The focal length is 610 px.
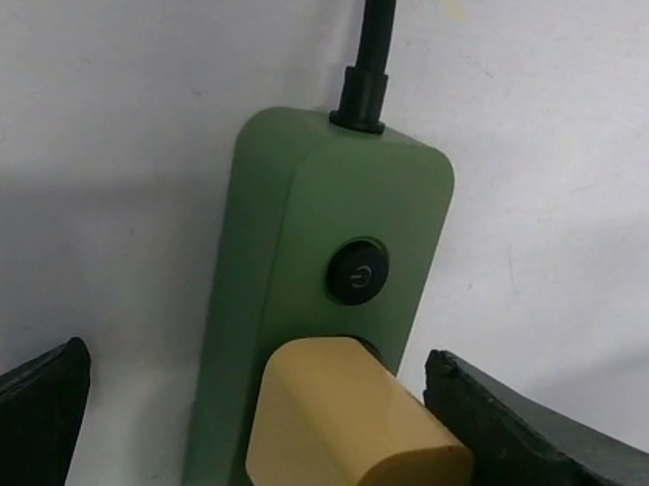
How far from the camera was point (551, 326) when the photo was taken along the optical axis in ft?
0.80

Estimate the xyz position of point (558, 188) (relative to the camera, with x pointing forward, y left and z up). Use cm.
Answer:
(21.2, -7.8, 1.8)

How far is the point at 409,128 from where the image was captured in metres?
0.17

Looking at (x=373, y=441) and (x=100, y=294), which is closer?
(x=373, y=441)

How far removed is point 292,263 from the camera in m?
0.13

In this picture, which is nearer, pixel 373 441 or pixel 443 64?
pixel 373 441

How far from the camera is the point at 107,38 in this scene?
4.89 inches

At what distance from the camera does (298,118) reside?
14.1 centimetres

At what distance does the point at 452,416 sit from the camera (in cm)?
12.4

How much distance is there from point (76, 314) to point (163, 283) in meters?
0.02

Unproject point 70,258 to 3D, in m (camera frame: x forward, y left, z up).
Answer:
(0.136, 0.059, -0.004)

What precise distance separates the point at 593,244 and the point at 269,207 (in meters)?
0.15

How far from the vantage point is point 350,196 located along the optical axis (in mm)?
135

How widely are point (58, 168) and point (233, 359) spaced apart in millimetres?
59

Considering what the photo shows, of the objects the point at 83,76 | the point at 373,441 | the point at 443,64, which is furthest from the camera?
the point at 443,64

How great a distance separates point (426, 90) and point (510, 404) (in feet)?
0.31

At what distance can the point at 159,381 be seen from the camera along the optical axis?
160 millimetres

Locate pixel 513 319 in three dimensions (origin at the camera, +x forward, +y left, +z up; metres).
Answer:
(0.228, -0.069, -0.028)

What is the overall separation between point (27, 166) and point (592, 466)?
0.12m

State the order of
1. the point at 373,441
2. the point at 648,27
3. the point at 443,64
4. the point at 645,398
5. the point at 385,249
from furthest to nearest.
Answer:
1. the point at 645,398
2. the point at 648,27
3. the point at 443,64
4. the point at 385,249
5. the point at 373,441

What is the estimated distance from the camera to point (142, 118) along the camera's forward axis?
0.13 meters

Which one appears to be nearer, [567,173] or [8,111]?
[8,111]

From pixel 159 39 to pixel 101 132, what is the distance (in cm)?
2.3
